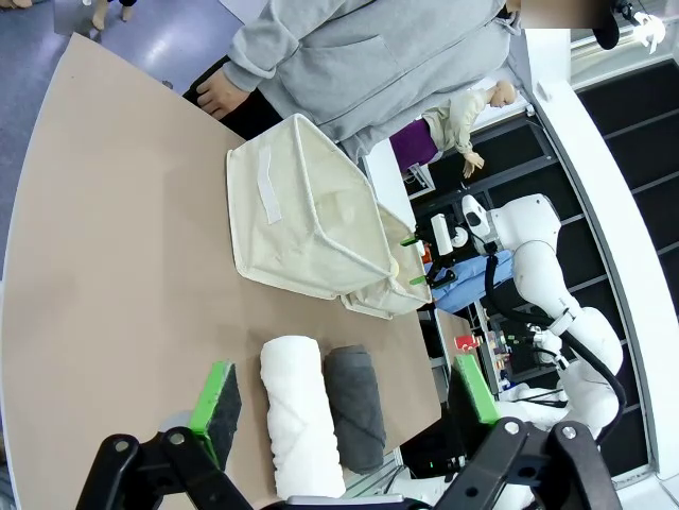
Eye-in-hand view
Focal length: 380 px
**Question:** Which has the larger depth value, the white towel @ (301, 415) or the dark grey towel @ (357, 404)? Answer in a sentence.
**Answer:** Of the white towel @ (301, 415) and the dark grey towel @ (357, 404), the more distant from the viewpoint is the dark grey towel.

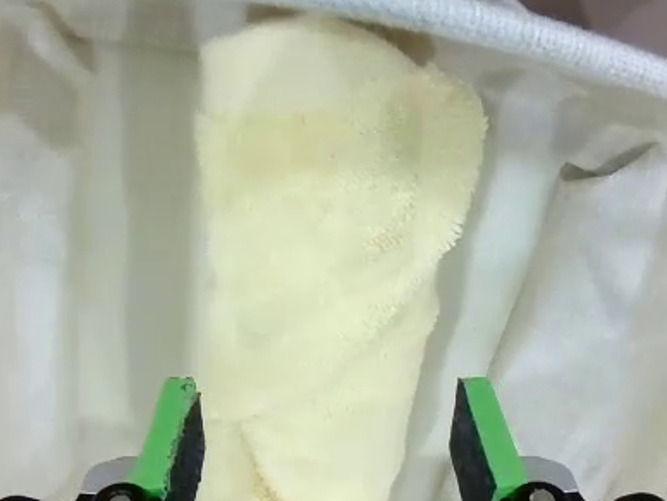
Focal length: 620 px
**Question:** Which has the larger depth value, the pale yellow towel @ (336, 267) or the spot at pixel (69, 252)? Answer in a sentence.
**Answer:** Of the pale yellow towel @ (336, 267) and the spot at pixel (69, 252), the more distant from the viewpoint is the spot at pixel (69, 252).

